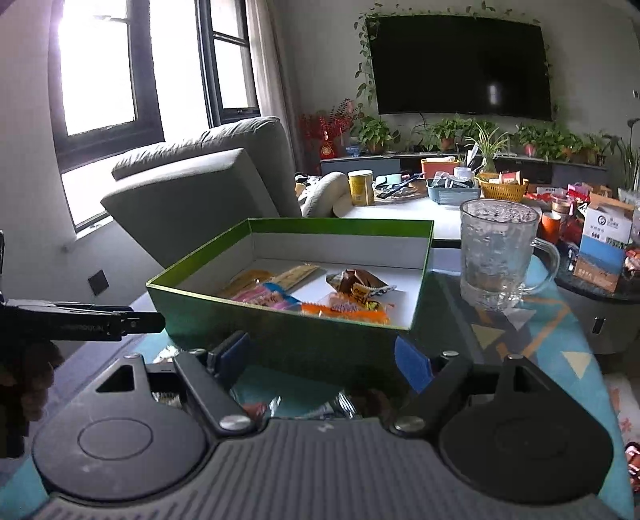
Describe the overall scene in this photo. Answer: A living room is seen from a camera mounted on a gripper, whose dark parts fill the bottom of the view. In front of it, an open box with wrapped snacks and a clear mug sit on a table with a patterned cover. Behind them are a grey armchair, tall windows, potted plants and a wall-mounted television.
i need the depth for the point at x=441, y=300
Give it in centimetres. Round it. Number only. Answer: 31
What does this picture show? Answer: It shows a gripper's view of a table in a living room, with an open box of packaged snacks on it.
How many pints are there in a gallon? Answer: There are eight pints in a gallon.
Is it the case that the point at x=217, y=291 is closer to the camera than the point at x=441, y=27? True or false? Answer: true
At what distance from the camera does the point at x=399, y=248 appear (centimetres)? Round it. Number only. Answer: 37
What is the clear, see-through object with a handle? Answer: It is a glass mug.
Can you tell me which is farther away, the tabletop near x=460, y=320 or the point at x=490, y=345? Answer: tabletop near x=460, y=320
